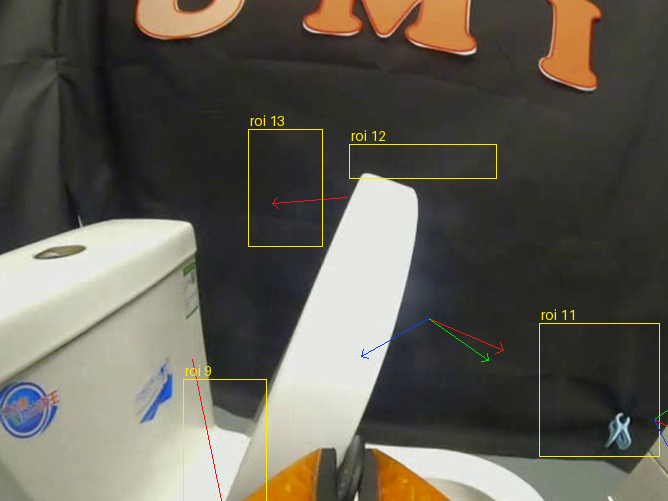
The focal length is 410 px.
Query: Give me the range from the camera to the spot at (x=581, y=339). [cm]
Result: about 108.4 centimetres
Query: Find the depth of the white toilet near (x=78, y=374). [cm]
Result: about 27.4 centimetres
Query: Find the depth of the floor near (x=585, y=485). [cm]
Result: about 104.0 centimetres
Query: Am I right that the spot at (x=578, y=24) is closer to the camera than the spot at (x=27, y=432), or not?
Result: no
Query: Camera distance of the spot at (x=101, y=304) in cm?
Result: about 30.8 centimetres
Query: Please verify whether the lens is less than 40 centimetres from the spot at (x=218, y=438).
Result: no
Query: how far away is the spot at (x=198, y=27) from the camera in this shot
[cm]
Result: about 89.3 centimetres
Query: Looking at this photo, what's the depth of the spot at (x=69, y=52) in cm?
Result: about 86.6 centimetres
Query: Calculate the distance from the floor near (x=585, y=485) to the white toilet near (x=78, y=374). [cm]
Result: about 162.1 centimetres
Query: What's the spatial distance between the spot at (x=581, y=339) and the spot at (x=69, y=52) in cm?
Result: about 184.3 centimetres
